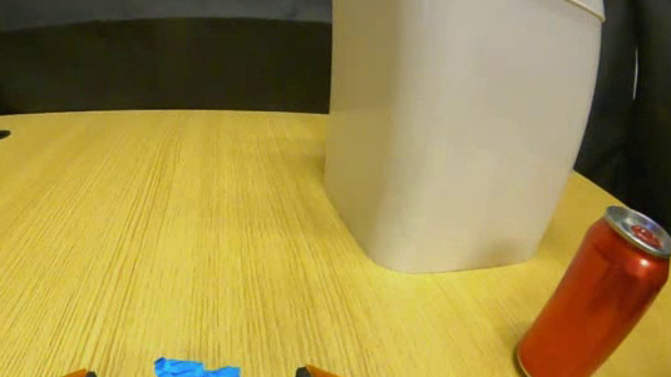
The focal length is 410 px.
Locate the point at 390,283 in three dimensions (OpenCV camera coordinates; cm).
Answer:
(4.0, 7.1, 26.4)

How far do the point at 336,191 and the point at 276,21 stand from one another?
15.54 inches

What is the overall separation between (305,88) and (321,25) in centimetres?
12.2

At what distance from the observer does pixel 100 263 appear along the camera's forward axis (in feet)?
0.72

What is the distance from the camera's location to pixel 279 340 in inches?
7.77

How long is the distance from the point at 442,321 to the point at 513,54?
0.19 m

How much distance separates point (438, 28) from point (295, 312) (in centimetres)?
20.0

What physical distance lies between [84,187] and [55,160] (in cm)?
9.4

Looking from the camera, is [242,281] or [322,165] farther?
[322,165]

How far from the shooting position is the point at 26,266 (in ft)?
0.65

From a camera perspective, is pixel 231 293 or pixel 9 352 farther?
pixel 231 293

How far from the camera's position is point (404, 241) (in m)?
0.27

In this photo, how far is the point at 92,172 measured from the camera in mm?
345

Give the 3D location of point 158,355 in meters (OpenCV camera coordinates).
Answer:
(-0.082, 0.094, 0.167)

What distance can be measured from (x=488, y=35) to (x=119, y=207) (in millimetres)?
307

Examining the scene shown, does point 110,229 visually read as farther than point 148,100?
No

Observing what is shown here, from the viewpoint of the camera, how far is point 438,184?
250mm

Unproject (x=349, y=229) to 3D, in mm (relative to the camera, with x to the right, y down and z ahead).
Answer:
(12, 37, 319)

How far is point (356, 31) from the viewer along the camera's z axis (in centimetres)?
27.7

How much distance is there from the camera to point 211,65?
1.939 ft

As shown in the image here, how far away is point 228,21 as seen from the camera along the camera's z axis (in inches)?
22.41

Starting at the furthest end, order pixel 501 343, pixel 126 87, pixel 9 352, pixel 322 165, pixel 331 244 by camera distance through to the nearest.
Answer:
1. pixel 126 87
2. pixel 322 165
3. pixel 331 244
4. pixel 501 343
5. pixel 9 352

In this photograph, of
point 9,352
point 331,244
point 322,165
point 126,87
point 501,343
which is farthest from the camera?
point 126,87
